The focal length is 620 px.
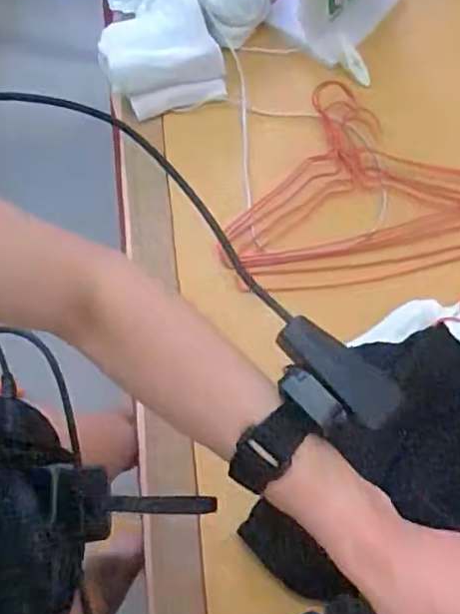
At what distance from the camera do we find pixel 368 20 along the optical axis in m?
0.98

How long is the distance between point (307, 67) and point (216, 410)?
741 millimetres

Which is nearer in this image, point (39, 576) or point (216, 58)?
point (39, 576)

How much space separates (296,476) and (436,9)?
1.07 m

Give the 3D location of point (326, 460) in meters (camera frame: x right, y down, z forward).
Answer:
(0.050, 0.078, 0.319)

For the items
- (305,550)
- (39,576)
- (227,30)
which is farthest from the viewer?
(227,30)

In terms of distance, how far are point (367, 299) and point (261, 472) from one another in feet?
1.83

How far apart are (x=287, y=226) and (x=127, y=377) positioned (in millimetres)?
562

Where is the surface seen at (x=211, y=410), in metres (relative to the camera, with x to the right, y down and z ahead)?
(-0.010, 0.058, 0.354)

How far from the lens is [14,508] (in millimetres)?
426

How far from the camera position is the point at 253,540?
30.09 inches

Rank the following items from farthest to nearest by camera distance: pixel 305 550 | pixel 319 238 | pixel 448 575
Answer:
pixel 319 238
pixel 305 550
pixel 448 575

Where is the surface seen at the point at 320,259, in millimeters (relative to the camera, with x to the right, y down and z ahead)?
(127, -68, 852)

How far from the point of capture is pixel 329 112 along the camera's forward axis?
918 millimetres

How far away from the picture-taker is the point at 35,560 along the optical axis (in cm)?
44.0

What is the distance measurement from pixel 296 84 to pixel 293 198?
18.8cm

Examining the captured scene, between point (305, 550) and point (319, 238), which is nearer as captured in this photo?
point (305, 550)

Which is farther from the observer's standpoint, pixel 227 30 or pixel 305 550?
pixel 227 30

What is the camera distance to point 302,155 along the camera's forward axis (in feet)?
2.97

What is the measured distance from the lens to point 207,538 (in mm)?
783

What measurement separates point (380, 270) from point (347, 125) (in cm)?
23.0

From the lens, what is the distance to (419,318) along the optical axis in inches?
31.56

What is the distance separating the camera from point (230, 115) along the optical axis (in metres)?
0.94
